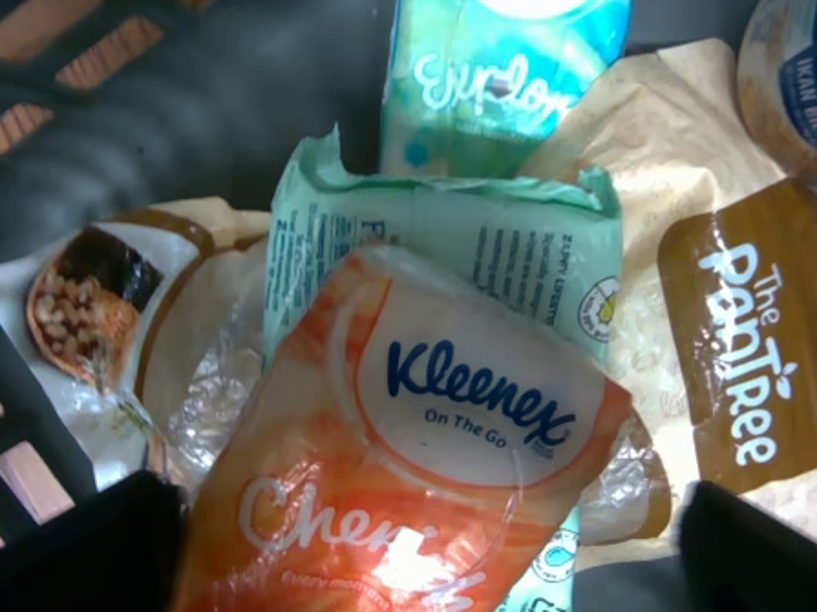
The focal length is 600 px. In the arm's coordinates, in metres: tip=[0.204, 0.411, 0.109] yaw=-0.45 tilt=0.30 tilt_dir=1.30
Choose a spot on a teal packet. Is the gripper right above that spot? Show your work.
Teal packet: pixel (521, 232)
Spot straight below the gripper: (419, 507)
Error right in the image ~ 0.017 m
Error up in the image ~ 0.043 m
Image right, in the arm's axes = (cos(yaw), sin(yaw)) = (cos(-0.45), sin(-0.45)) = (0.900, -0.435)
Image up, in the arm's axes = (-sin(yaw), cos(yaw)) = (0.435, 0.900)
Move = error right * image right + error up * image up = 0.017 * (0.900, -0.435) + 0.043 * (0.435, 0.900) = (0.034, 0.031) m
Goal = tip + move = (0.204, 0.411) + (0.034, 0.031) = (0.238, 0.442) m
Distance to move = sqrt(0.034**2 + 0.031**2) = 0.046 m
Lined up (within 0.02 m)? 0.046 >= 0.02, so no
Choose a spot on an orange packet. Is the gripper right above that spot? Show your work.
Orange packet: pixel (419, 444)
Spot straight below the gripper: (419, 507)
Error right in the image ~ 0.001 m
Error up in the image ~ 0.016 m
Image right, in the arm's axes = (cos(yaw), sin(yaw)) = (cos(-0.45), sin(-0.45)) = (0.900, -0.435)
Image up, in the arm's axes = (-sin(yaw), cos(yaw)) = (0.435, 0.900)
Move = error right * image right + error up * image up = 0.001 * (0.900, -0.435) + 0.016 * (0.435, 0.900) = (0.008, 0.014) m
Goal = tip + move = (0.204, 0.411) + (0.008, 0.014) = (0.212, 0.425) m
Distance to move = sqrt(0.008**2 + 0.014**2) = 0.016 m
Lined up (within 0.02 m)? 0.016 < 0.02, so yes
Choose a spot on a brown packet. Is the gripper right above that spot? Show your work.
Brown packet: pixel (761, 358)
Spot straight below the gripper: (419, 507)
Error right in the image ~ 0.075 m
Error up in the image ~ 0.014 m
Image right, in the arm's axes = (cos(yaw), sin(yaw)) = (cos(-0.45), sin(-0.45)) = (0.900, -0.435)
Image up, in the arm's axes = (-sin(yaw), cos(yaw)) = (0.435, 0.900)
Move = error right * image right + error up * image up = 0.075 * (0.900, -0.435) + 0.014 * (0.435, 0.900) = (0.074, -0.020) m
Goal = tip + move = (0.204, 0.411) + (0.074, -0.020) = (0.278, 0.391) m
Distance to move = sqrt(0.074**2 + (-0.020)**2) = 0.077 m
Lined up (within 0.02 m)? 0.077 >= 0.02, so no
